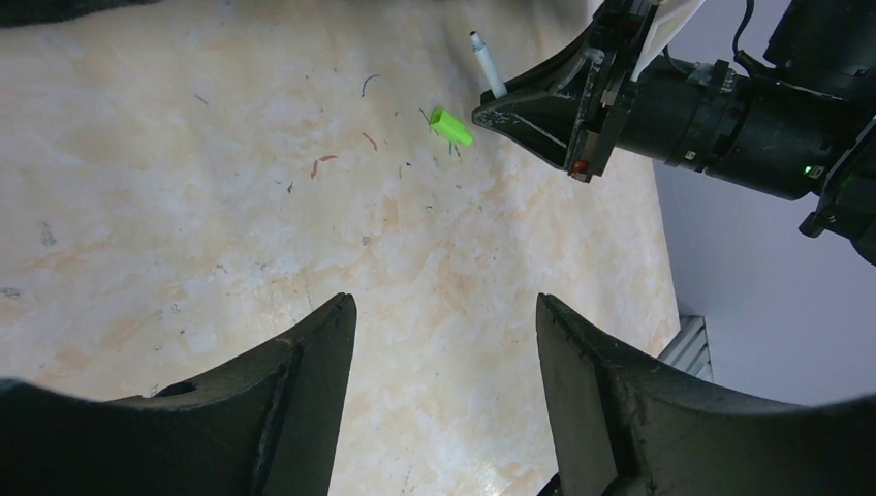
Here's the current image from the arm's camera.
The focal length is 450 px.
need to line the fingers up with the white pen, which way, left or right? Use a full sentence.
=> With respect to the fingers, the white pen is located on the right.
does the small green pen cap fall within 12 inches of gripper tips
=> yes
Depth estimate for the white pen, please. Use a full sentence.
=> Along the camera's viewing axis, the white pen is 11.3 inches out.
